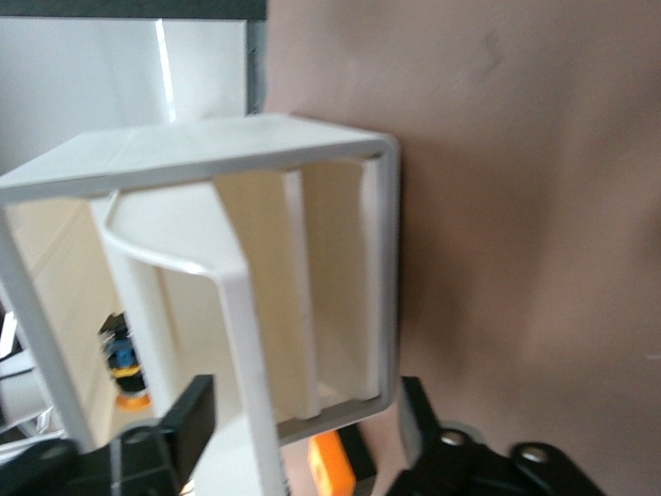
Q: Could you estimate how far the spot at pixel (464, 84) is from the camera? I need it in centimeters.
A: The depth is 26.0 cm.
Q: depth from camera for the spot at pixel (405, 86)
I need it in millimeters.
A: Roughly 323 mm from the viewpoint.
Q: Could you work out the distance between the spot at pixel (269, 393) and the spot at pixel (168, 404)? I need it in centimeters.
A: About 15.7 cm, straight-line.
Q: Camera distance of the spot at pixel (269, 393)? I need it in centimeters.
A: The camera is 20.6 cm from the spot at pixel (269, 393).
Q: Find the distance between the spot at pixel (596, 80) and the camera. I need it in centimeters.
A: Its depth is about 18.0 cm.
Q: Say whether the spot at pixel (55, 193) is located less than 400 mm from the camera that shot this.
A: Yes
